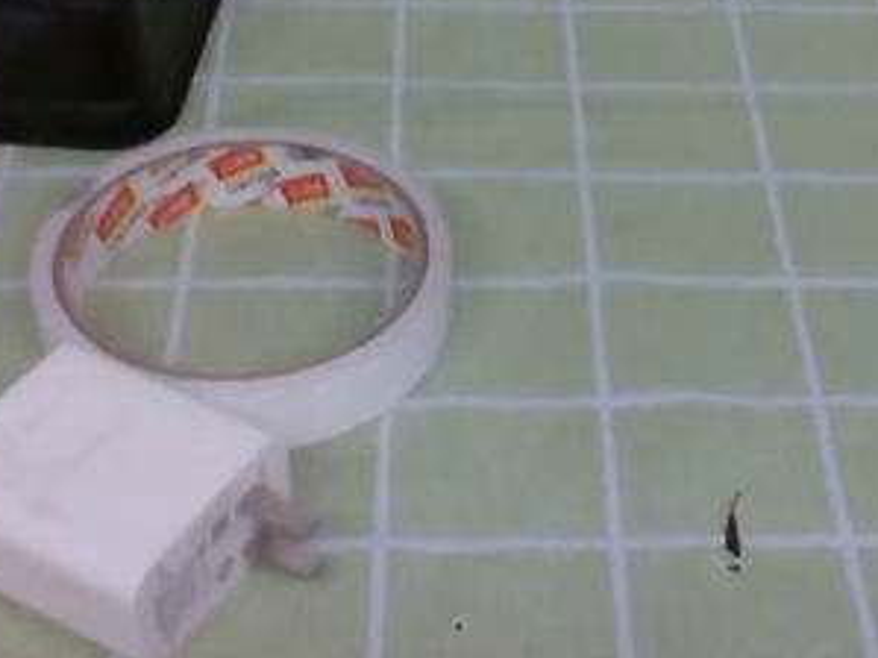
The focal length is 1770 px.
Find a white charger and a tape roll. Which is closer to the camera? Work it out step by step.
White charger: at (101, 494), depth ≈ 34.1 cm
Tape roll: at (180, 177), depth ≈ 44.3 cm
Comparison: 34.1 < 44.3
Closer: white charger
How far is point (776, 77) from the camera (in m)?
0.513
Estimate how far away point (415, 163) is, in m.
0.471
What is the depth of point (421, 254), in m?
0.424
